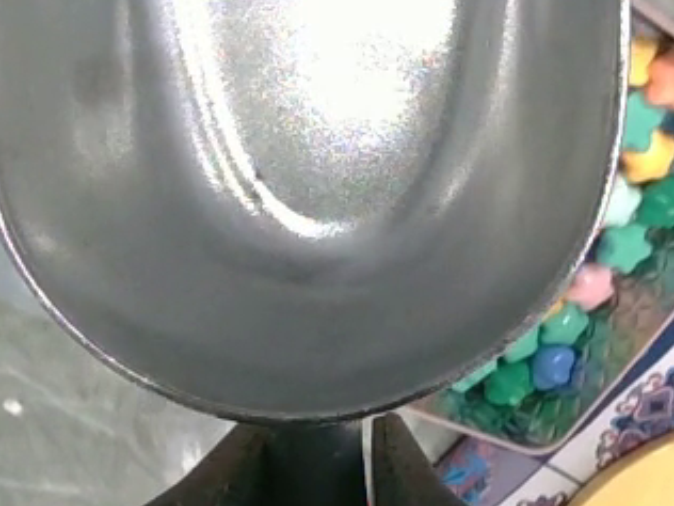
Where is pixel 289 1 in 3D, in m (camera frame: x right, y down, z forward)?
(-0.007, -0.037, 0.127)

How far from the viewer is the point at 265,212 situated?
0.13 m

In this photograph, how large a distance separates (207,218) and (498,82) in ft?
0.15

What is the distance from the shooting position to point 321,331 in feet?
0.37

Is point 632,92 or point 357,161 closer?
point 357,161

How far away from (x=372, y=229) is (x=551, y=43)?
0.04m

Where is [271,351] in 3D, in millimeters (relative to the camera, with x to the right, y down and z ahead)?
(-9, 13, 112)

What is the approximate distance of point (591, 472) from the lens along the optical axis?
17.45 inches

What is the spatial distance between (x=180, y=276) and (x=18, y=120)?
2.9 cm

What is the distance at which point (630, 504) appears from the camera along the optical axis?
0.45m

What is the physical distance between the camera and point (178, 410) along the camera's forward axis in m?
0.38

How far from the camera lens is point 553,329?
0.37 meters

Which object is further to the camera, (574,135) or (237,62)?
(237,62)

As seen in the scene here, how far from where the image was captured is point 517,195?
112 millimetres

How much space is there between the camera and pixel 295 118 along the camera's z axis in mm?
127

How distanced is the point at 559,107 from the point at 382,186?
0.03 metres

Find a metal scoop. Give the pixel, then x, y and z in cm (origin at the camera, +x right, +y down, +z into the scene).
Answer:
(297,99), at (-0.6, -2.3, 12.7)

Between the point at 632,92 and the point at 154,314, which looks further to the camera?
the point at 632,92
